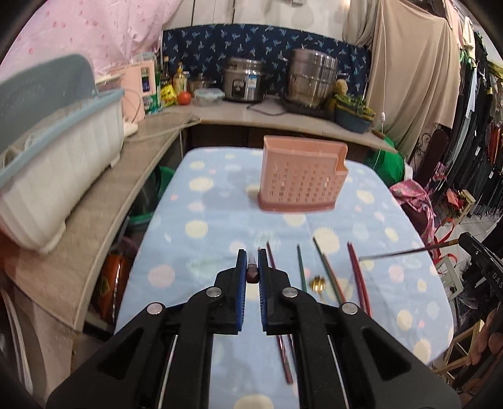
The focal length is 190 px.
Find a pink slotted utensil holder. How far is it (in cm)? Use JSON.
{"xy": [304, 172], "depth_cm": 35.8}
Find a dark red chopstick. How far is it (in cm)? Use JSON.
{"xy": [358, 277], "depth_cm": 30.2}
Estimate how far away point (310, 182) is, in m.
0.371
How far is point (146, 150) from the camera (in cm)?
44.9
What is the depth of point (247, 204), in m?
0.425
